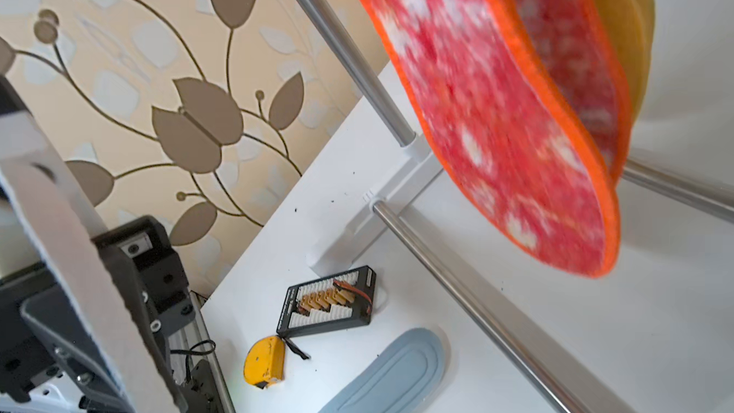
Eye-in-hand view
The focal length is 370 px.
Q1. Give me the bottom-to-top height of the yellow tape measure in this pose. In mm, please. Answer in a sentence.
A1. I'd say 22 mm.

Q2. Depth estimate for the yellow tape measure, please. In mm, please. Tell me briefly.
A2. Estimated at 469 mm.

